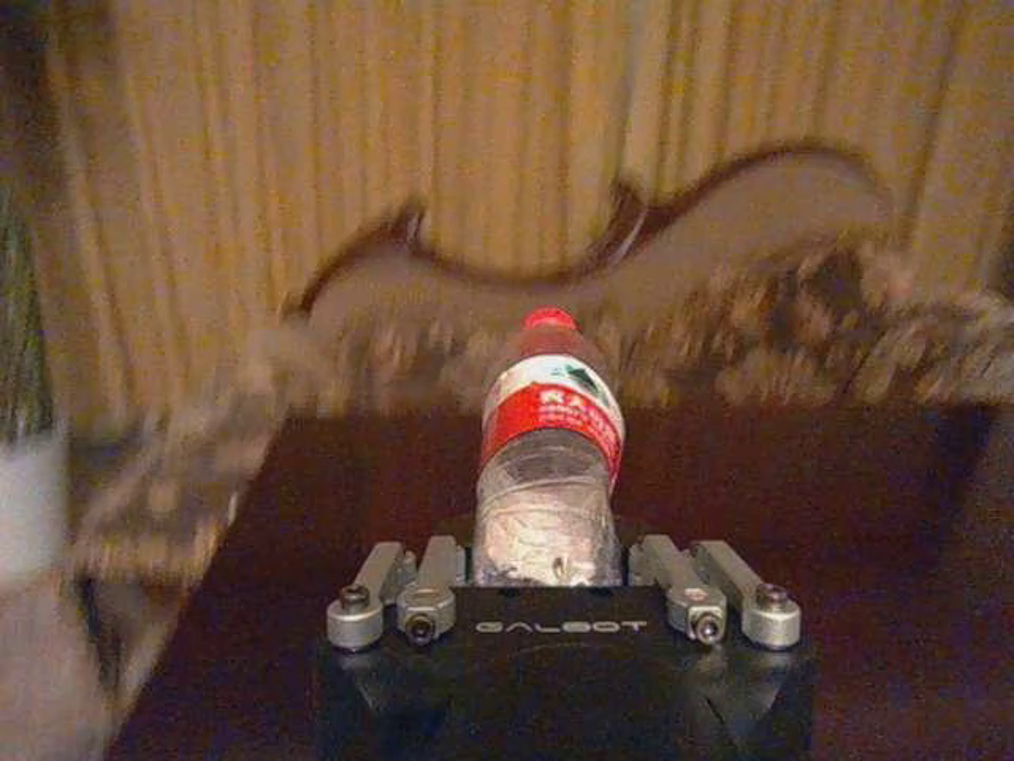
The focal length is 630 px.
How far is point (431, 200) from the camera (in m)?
2.069
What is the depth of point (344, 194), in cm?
203.2
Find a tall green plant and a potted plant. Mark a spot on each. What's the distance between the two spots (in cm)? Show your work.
Tall green plant: pixel (26, 400), depth ≈ 149.8 cm
Potted plant: pixel (34, 439), depth ≈ 151.4 cm
Difference in the image plane ≈ 9.8 cm
Depth difference = 151.4 − 149.8 = 1.6 cm
Distance = √(difference in the image plane² + depth difference²) = √(9.8² + 1.6²) = 9.9 cm
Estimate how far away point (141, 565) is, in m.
0.749
